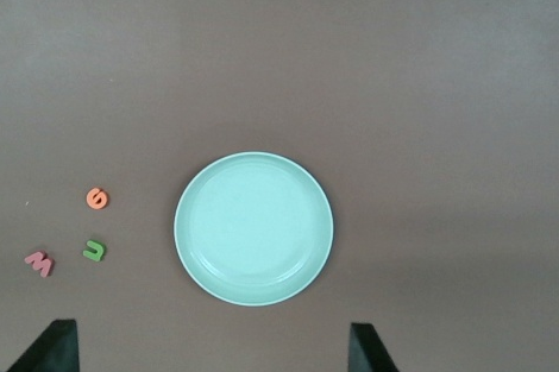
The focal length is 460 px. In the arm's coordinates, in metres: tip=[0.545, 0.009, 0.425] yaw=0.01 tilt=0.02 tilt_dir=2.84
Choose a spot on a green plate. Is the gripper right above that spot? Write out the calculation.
Green plate: at (255, 229)
Where the gripper would land: (242, 176)
Offset right in the picture: about 0.014 m
Offset up in the picture: about -0.070 m
Picture right, in the arm's axes = (cos(yaw), sin(yaw)) = (cos(0.01), sin(0.01)) = (1.000, 0.010)
Picture up, in the arm's axes = (-sin(yaw), cos(yaw)) = (-0.010, 1.000)
Move = offset right * picture right + offset up * picture up = 0.014 * (1.000, 0.010) + (-0.070) * (-0.010, 1.000) = (0.015, -0.070) m
New position = tip + move = (0.545, 0.009) + (0.015, -0.070) = (0.560, -0.061) m
Length of the move = sqrt(0.015^2 + (-0.070)^2) = 0.072 m
Lined up (within 0.02 m)? 0.072 >= 0.02, so no
